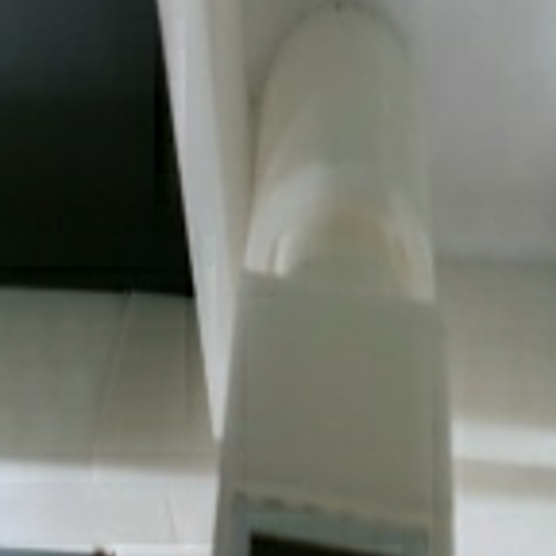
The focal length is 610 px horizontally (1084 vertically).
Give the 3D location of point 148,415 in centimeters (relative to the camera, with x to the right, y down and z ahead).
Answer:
(-2.9, 1.7, 14.0)

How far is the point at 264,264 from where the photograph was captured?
0.105m

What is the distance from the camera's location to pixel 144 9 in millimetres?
123

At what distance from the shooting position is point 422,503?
0.262ft

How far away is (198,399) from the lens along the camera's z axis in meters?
0.140

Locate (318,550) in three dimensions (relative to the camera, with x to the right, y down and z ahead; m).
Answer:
(0.005, 0.020, 0.078)

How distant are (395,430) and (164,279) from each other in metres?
0.083

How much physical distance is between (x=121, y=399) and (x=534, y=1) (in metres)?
0.099

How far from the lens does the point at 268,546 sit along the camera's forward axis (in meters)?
0.077

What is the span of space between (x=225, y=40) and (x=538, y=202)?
7.2cm

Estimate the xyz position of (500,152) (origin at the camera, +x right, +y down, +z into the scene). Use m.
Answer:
(0.047, -0.015, 0.126)

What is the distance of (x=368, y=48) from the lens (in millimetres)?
112

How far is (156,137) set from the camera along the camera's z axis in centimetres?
13.5

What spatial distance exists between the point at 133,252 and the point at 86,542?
40mm

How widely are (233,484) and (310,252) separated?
2.9 centimetres

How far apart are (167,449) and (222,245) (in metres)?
0.040

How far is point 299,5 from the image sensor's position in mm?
118

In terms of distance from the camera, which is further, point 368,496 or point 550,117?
point 550,117

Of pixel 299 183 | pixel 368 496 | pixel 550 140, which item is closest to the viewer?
pixel 368 496

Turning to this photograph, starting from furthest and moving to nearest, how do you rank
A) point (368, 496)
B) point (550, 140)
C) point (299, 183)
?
point (550, 140) → point (299, 183) → point (368, 496)

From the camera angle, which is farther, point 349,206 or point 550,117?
point 550,117

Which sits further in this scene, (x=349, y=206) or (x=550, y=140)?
(x=550, y=140)

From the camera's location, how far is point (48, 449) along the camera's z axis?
0.138m
